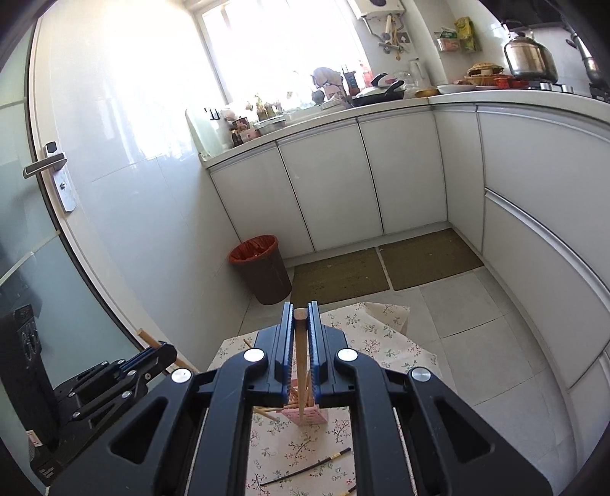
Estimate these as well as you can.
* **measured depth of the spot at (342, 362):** 2.9 inches
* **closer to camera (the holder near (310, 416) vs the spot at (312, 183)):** The holder near (310, 416)
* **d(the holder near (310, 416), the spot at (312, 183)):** 39.9 inches
